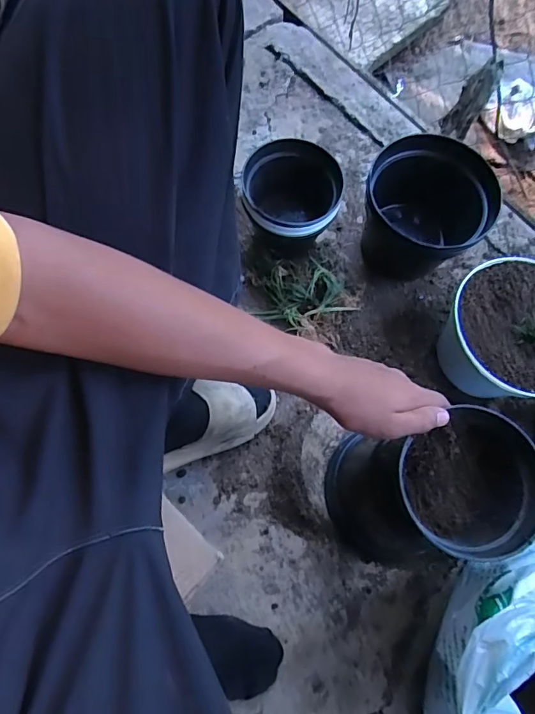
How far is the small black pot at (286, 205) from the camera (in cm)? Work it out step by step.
Edge pixels: (292, 138), (292, 257)
True size ≈ 17.0 cm
Size in pixels = 257 - 138 = 119 px
Focal length ≈ 470 px
Distance = focal length * true size / size in pixels = 470 * 17.0 / 119 = 67.1 cm
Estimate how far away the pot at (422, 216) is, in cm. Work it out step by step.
Edge pixels: (421, 133), (421, 277)
True size ≈ 20.9 cm
Size in pixels = 277 - 133 = 144 px
Distance = focal length * true size / size in pixels = 470 * 20.9 / 144 = 68.2 cm
